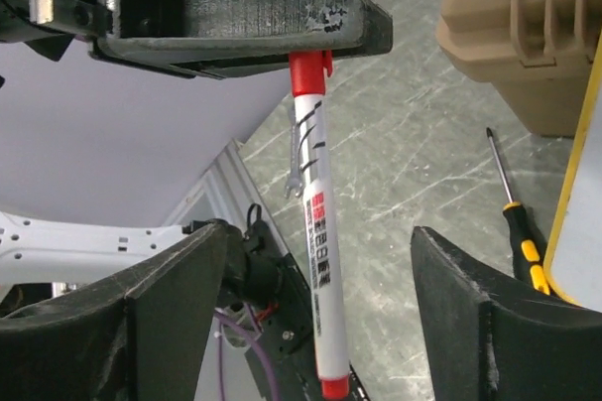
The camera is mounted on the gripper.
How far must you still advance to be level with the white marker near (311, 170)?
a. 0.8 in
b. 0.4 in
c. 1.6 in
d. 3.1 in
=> b.
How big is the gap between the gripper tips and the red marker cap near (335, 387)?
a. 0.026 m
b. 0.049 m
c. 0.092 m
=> b.
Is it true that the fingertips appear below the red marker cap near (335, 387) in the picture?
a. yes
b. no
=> b.
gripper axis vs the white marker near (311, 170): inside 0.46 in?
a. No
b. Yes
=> a.
